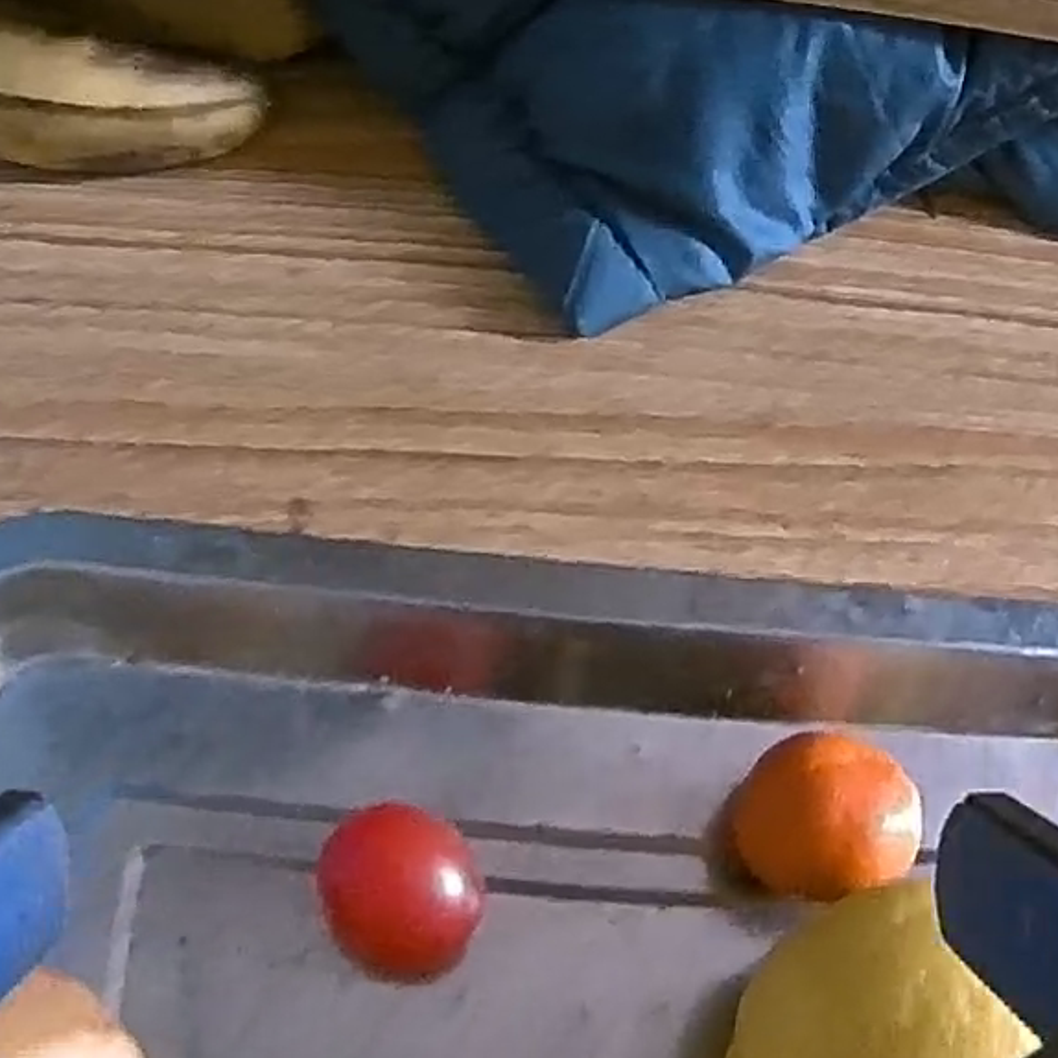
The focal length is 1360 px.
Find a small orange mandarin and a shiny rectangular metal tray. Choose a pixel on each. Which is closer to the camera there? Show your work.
Small orange mandarin: at (826, 815), depth ≈ 20.7 cm
Shiny rectangular metal tray: at (196, 572), depth ≈ 23.5 cm
Comparison: 20.7 < 23.5
Answer: small orange mandarin
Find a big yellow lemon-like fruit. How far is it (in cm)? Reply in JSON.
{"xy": [859, 1042], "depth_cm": 17.0}
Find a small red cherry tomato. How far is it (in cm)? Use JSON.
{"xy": [399, 889], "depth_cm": 20.9}
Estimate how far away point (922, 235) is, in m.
0.295
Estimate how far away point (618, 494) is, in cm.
26.5
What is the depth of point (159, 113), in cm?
27.8
